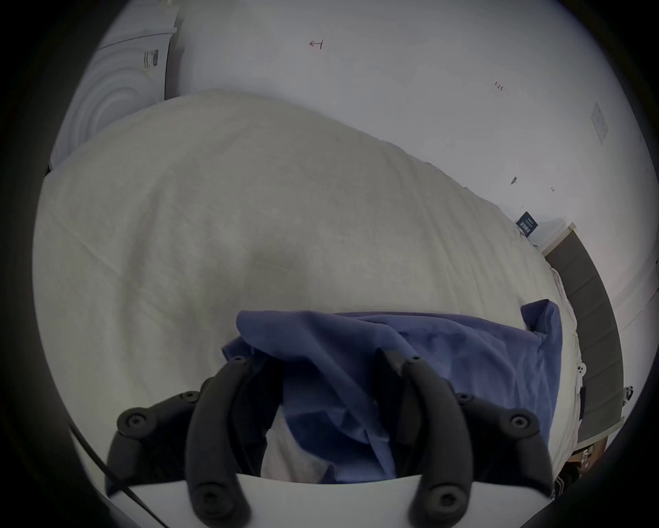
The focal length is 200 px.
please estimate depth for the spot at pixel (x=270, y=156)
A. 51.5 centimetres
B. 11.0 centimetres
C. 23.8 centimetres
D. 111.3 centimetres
C

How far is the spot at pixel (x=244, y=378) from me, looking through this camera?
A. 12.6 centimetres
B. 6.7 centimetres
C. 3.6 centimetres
B

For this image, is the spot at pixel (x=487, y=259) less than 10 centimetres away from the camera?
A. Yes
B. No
B

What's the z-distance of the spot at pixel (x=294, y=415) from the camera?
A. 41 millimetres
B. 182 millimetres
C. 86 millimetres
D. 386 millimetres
C

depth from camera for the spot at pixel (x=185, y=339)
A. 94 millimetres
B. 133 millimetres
A

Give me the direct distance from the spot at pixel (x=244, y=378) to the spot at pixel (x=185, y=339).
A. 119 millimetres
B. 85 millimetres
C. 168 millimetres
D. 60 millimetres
D

